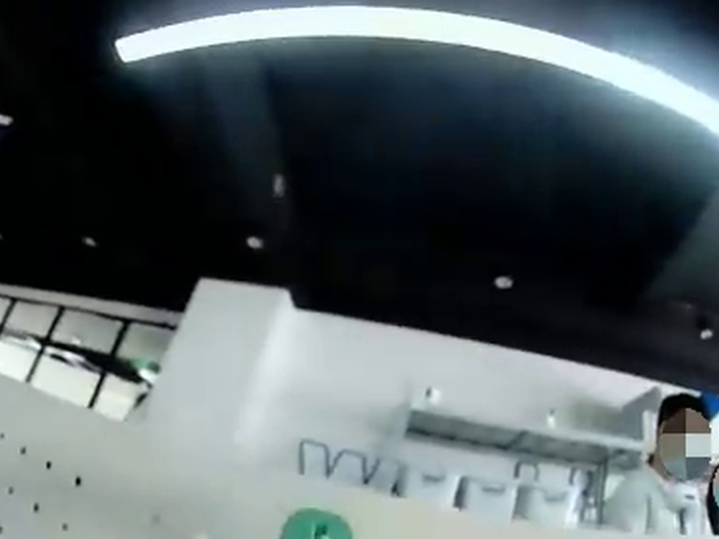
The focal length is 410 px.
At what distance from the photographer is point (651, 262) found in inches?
75.30

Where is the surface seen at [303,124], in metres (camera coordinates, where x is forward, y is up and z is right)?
(1.849, 0.691, -0.239)

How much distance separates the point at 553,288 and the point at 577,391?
2.791 feet

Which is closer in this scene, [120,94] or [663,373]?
[120,94]

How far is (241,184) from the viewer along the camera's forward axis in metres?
2.240

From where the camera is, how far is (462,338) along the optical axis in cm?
288.7

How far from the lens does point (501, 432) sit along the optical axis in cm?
209.5

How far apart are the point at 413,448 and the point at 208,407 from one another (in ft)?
4.492

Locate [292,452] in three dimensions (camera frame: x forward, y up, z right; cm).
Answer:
(246.1, -117.5, -42.6)

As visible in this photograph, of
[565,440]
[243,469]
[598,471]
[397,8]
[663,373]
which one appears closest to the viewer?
[243,469]

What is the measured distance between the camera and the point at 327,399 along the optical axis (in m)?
2.690

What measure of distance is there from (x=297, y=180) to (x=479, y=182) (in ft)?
3.032

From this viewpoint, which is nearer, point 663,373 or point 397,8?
point 397,8

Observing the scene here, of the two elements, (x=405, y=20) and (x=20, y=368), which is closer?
(x=405, y=20)

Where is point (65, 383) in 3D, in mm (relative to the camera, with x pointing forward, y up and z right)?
(3402, -1058, -3057)

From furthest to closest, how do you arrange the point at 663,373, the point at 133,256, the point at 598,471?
the point at 133,256 → the point at 663,373 → the point at 598,471

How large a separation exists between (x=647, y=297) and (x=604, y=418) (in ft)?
2.994

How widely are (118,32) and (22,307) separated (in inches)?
169.24

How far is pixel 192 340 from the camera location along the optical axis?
2811 millimetres

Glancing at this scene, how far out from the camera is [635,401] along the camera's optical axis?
2287mm

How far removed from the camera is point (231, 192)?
7.555 ft

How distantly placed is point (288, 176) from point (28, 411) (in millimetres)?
2063

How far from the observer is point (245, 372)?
2.624 m
